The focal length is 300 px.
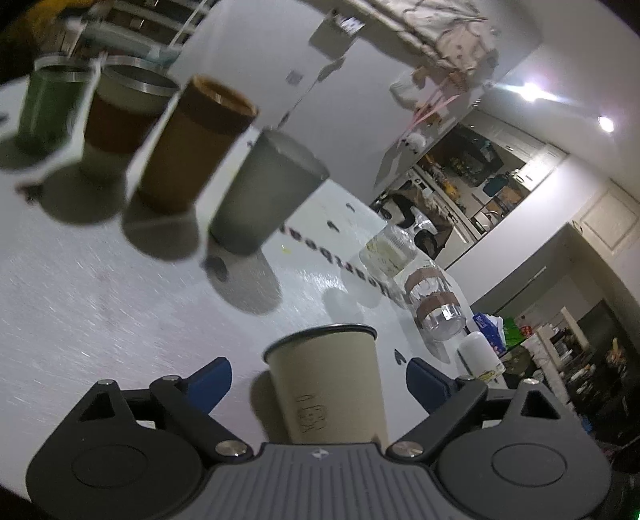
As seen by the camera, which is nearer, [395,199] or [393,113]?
[393,113]

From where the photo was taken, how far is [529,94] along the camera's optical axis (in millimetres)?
1374

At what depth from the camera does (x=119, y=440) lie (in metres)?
0.055

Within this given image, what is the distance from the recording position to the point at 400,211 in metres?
1.389

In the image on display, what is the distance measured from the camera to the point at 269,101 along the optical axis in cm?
101.6

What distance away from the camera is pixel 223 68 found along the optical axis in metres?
0.885

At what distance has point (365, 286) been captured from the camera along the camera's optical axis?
43.1 centimetres

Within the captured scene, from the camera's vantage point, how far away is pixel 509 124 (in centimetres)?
212.5

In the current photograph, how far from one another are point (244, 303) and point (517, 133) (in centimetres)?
299.7

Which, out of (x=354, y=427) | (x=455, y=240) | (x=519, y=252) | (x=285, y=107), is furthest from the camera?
(x=455, y=240)

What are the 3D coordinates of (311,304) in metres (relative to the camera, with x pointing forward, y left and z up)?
(0.315, 0.008, -0.013)

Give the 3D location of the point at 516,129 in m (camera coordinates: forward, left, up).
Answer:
(2.041, -1.853, 1.531)

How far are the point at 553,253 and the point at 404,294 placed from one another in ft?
5.950

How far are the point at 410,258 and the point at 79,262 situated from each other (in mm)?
445

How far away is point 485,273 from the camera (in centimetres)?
186.0

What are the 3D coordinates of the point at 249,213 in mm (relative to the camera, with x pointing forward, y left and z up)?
(254, 62, 70)

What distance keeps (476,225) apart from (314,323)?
231.4 centimetres

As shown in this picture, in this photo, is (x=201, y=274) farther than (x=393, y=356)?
No

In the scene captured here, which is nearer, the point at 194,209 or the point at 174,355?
the point at 174,355

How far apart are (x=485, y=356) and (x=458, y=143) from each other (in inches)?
134.51

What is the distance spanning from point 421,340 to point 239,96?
41.6cm

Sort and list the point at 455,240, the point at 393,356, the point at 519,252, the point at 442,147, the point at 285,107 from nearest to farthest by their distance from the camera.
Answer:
the point at 393,356 → the point at 285,107 → the point at 519,252 → the point at 455,240 → the point at 442,147

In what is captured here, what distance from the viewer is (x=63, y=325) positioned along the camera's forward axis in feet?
0.420
